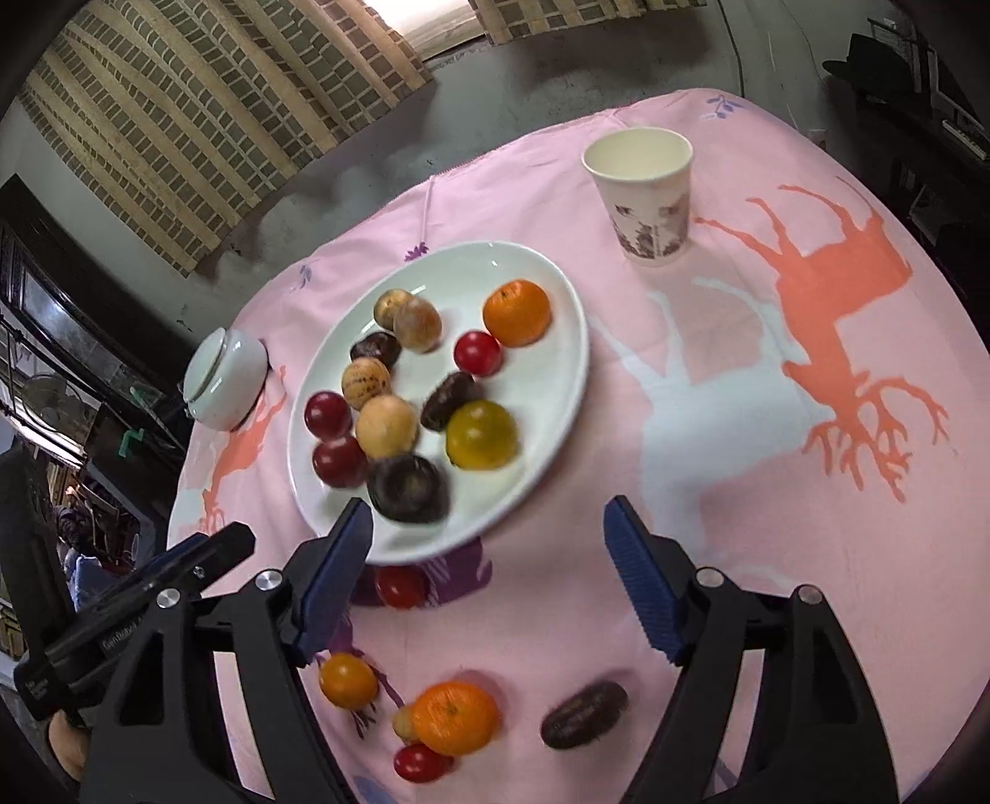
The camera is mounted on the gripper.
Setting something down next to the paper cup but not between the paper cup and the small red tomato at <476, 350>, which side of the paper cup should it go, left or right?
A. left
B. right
B
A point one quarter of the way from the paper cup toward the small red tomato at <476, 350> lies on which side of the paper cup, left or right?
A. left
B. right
A
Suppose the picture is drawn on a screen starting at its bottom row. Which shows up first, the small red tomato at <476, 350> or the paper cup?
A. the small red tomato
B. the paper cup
A
